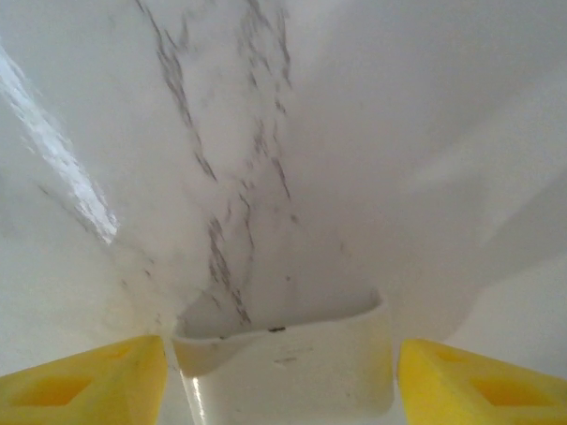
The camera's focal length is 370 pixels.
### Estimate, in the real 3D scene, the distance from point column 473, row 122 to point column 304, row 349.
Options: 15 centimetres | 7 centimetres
7 centimetres

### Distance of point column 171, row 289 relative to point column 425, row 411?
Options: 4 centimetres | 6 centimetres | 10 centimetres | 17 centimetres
6 centimetres

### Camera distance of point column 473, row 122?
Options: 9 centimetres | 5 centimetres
9 centimetres

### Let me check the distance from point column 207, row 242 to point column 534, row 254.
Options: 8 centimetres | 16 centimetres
8 centimetres

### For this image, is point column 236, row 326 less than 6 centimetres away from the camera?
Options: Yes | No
No

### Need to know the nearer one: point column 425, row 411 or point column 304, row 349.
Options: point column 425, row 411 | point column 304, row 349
point column 425, row 411

